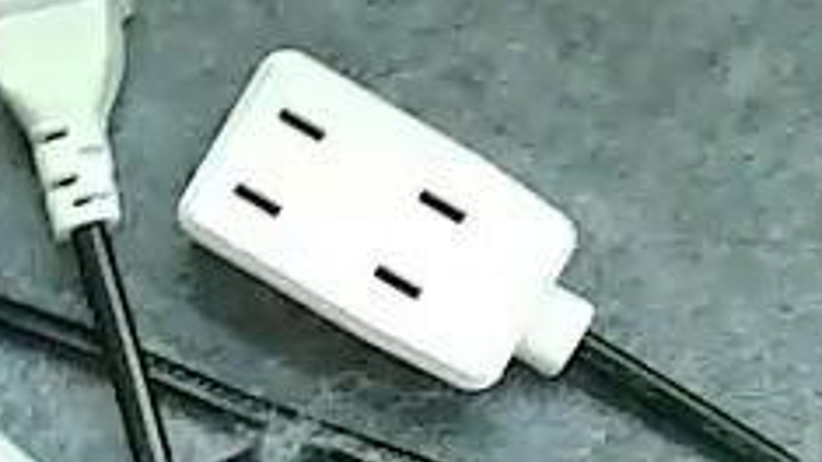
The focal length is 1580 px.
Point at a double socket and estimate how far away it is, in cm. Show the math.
Pixel: (383, 218)
Opposite edges: (222, 130), (549, 325)
Apparent span = √((549 − 222)² + (325 − 130)²) = 381 px
Real span ≈ 5.3 cm
Distance from the camera = focal length × real span ÷ apparent span = 1580 × 5.3 ÷ 381 = 22.0 cm
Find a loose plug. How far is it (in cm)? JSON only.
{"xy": [54, 50], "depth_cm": 23.4}
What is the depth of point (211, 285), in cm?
23.4
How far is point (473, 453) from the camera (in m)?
0.228
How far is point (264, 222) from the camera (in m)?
0.213
